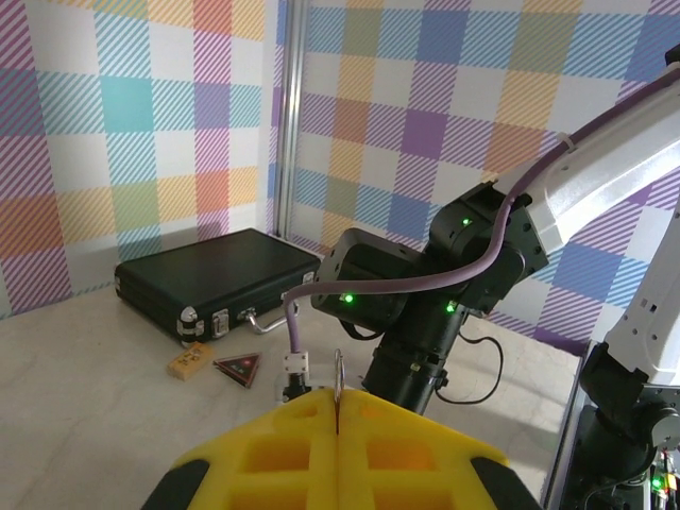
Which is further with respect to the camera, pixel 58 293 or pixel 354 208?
pixel 354 208

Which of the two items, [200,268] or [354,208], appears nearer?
[200,268]

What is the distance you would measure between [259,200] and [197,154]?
0.225m

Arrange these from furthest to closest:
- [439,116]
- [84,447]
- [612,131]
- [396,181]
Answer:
[396,181] > [439,116] > [84,447] > [612,131]

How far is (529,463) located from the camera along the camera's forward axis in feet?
1.557

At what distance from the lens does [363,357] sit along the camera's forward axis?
0.623 m

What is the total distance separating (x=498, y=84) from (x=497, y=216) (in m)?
0.537

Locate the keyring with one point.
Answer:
(338, 374)

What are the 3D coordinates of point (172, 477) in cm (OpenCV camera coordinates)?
(-2.4, 3.2, 6.1)

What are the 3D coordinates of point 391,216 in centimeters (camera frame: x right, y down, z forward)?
(12.8, -9.0, 92.9)

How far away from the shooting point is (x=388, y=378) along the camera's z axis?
336mm

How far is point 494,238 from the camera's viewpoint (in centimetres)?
28.8

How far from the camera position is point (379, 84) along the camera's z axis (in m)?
0.862

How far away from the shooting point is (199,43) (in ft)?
2.506

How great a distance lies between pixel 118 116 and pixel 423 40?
0.564 meters

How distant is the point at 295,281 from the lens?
0.726 meters

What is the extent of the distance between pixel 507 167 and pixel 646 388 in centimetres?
46.4

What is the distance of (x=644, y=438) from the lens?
413 mm
